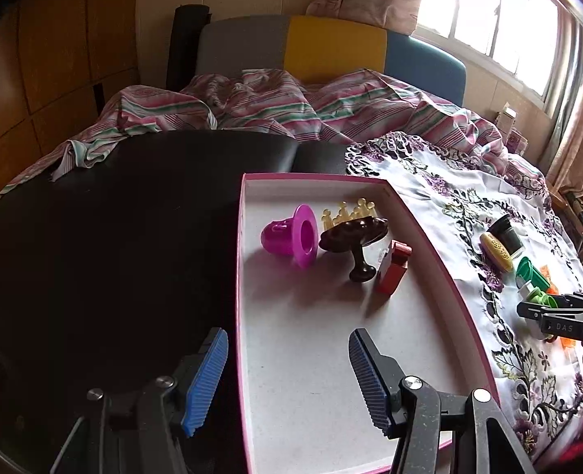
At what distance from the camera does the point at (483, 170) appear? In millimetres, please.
496 millimetres
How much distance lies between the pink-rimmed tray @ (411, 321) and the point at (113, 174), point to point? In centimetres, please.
49.1 centimetres
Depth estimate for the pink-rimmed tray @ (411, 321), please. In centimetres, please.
19.4 centimetres
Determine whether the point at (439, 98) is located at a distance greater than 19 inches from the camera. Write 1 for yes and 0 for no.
1
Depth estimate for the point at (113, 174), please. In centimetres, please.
35.6 centimetres
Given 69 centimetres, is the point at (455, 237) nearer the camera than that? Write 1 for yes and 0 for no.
1
